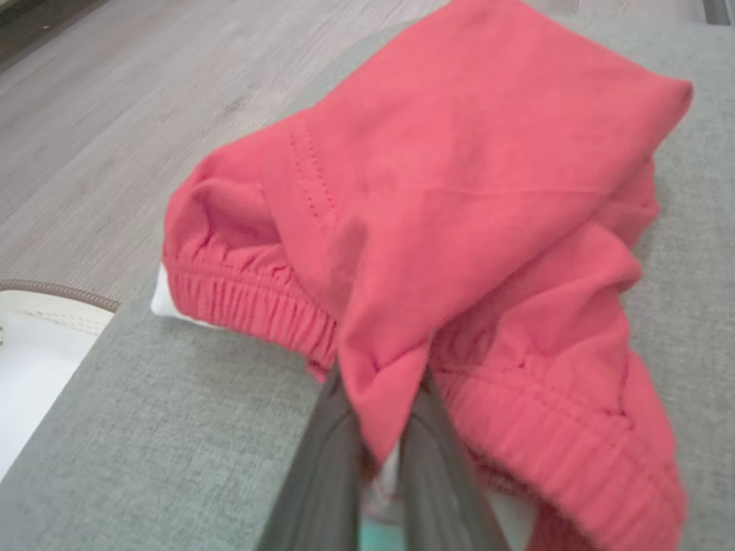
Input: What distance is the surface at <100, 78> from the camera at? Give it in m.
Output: 1.103
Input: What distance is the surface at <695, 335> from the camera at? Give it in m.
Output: 0.116
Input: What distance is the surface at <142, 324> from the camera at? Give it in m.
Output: 0.156
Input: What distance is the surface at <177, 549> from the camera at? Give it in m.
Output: 0.107
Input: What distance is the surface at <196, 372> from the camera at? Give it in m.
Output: 0.138
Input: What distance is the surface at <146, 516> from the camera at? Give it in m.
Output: 0.113
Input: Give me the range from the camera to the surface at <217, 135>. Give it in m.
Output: 0.883
